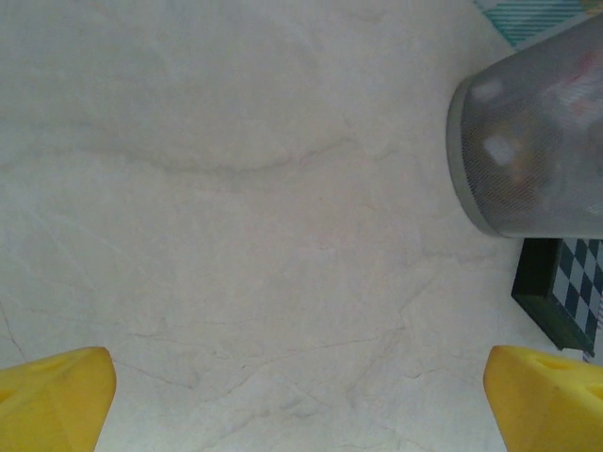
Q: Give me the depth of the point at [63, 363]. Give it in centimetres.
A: 7.9
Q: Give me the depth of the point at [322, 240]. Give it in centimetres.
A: 30.6
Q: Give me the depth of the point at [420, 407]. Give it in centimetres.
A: 36.6
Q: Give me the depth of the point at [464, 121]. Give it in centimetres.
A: 40.5
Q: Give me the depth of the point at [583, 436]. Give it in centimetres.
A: 6.4
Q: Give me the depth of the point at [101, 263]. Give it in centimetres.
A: 21.1
